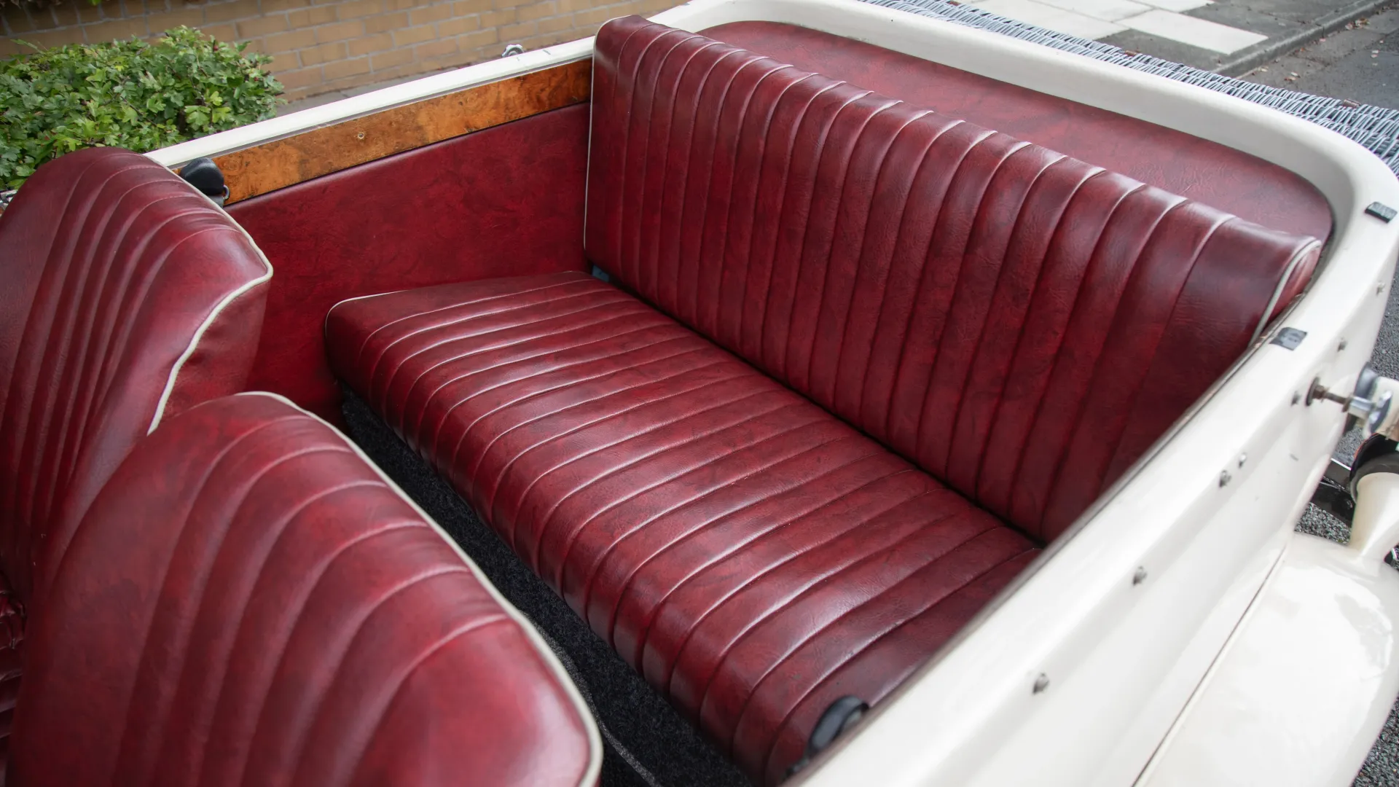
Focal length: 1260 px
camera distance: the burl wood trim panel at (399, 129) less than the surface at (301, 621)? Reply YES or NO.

NO

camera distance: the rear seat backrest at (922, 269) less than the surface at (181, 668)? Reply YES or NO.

NO

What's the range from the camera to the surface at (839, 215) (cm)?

Looks like 185.6 cm.

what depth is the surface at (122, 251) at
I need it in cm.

145.1 cm, roughly.

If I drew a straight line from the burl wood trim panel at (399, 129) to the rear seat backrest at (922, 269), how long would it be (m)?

Around 0.903 m, point to point.

